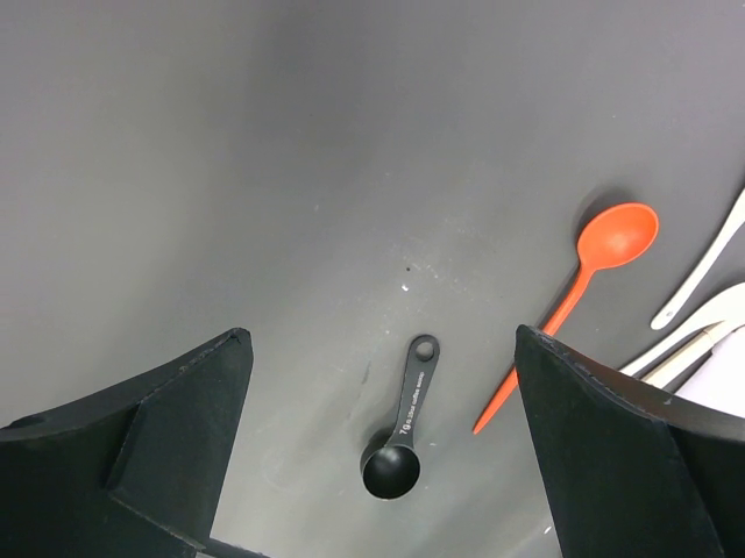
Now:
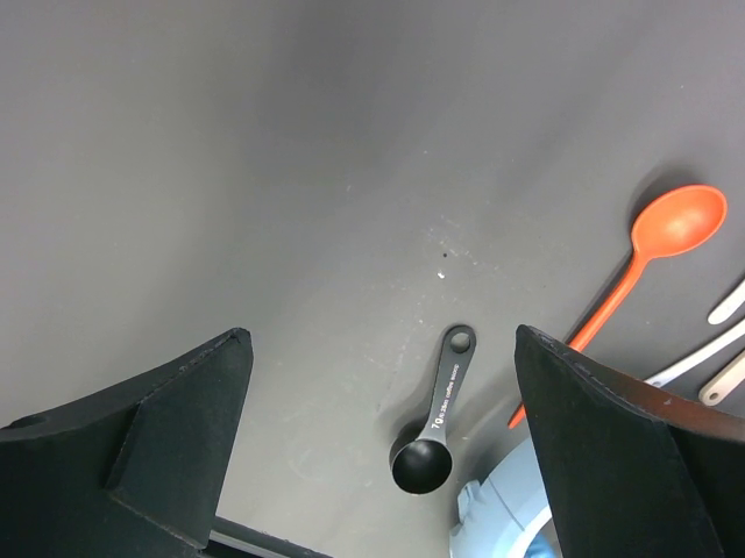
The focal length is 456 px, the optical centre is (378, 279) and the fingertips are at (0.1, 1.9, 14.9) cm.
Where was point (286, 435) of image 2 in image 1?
[260, 446]
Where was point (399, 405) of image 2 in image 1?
[368, 414]
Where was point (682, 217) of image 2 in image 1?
[621, 232]
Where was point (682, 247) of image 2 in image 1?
[623, 259]
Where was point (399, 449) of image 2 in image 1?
[369, 456]
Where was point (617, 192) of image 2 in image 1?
[563, 210]
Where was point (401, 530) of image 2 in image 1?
[373, 537]
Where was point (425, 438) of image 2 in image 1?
[394, 445]
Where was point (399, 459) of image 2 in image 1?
[370, 466]
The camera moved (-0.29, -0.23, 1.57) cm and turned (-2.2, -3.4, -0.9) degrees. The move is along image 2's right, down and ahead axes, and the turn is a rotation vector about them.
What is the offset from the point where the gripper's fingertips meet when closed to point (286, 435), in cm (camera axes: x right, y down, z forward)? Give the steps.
Same point in image 1: (260, 446)
Lens distortion: small
Corrected for the turn = (260, 446) rotated by (2.2, 3.4, 0.9) degrees = (287, 423)
Disparity in y = 423 - 435 = -12 px
Pixels from centre = 423 - 279 = 144 px
Depth = (focal length * move down - pixels from centre * move ahead) / disparity = (456 * (-0.23) - 144 * 1.57) / (-12) = (-104.88 - 226.08) / (-12) = -330.96 / (-12) = 27.6 cm
Right of the camera = (x - centre x) * depth / focal length = (286 - 378) * 27.6 / 456 = -5.6 cm
Down from the camera = (y - centre y) * depth / focal length = (435 - 279) * 27.6 / 456 = 9.4 cm
Offset = (right, down, depth) - fingertips = (-5.6, 9.4, 27.6) - (0.1, 1.9, 14.9) = (-5.7, 7.5, 12.7) cm
Between the fingers? no
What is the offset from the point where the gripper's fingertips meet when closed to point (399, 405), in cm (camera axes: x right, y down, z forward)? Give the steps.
Same point in image 1: (368, 414)
Lens distortion: small
Corrected for the turn = (368, 414) rotated by (2.2, 3.4, 0.9) degrees = (393, 395)
Disparity in y = 395 - 405 = -10 px
Pixels from centre = 395 - 279 = 116 px
Depth = (focal length * move down - pixels from centre * move ahead) / disparity = (456 * (-0.23) - 116 * 1.57) / (-10) = (-104.88 - 182.12) / (-10) = -287 / (-10) = 28.7 cm
Right of the camera = (x - centre x) * depth / focal length = (399 - 378) * 28.7 / 456 = 1.3 cm
Down from the camera = (y - centre y) * depth / focal length = (405 - 279) * 28.7 / 456 = 7.9 cm
Offset = (right, down, depth) - fingertips = (1.3, 7.9, 28.7) - (0.1, 1.9, 14.9) = (1.2, 6.0, 13.8) cm
Between the fingers? no
